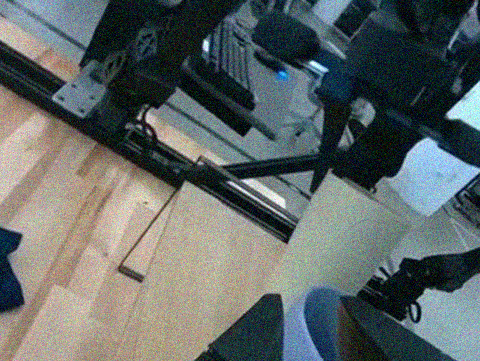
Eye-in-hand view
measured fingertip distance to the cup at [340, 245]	226 mm
